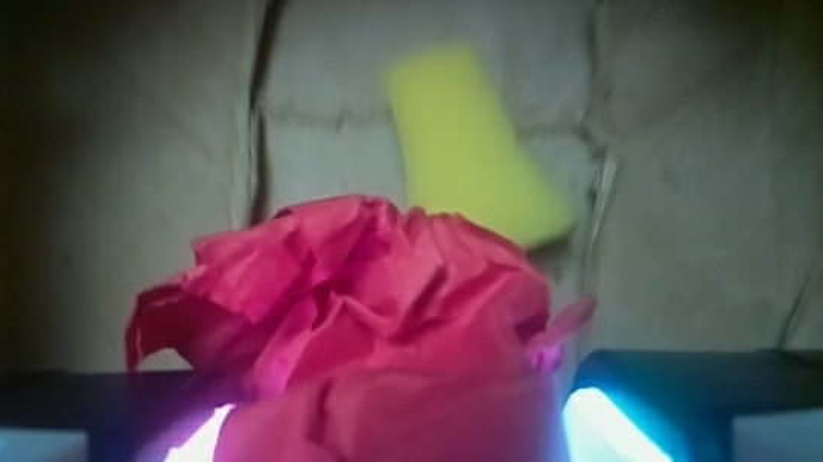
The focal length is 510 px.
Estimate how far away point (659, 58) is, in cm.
13.6
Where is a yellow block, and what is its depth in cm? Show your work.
Location: (463, 151)
Endpoints: (408, 194), (514, 126)
Size in pixels = √((514 − 408)² + (194 − 126)²) = 126 px
Real size ≈ 3.0 cm
Distance from the camera = focal length × real size ÷ size in pixels = 510 × 3.0 ÷ 126 = 12.1 cm
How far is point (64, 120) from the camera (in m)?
0.153
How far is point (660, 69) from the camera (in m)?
0.136
